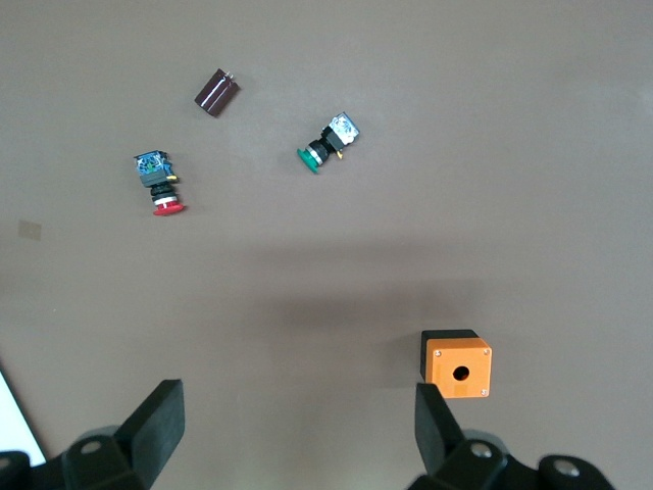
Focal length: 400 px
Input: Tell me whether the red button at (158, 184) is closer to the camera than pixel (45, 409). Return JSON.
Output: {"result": true}
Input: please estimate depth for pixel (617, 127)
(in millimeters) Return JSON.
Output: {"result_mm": 522}
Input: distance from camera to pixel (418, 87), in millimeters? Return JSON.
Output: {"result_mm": 508}
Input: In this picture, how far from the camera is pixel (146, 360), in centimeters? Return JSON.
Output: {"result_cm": 57.2}
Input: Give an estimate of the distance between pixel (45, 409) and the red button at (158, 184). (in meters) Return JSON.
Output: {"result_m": 0.391}
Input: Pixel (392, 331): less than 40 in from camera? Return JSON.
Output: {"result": true}
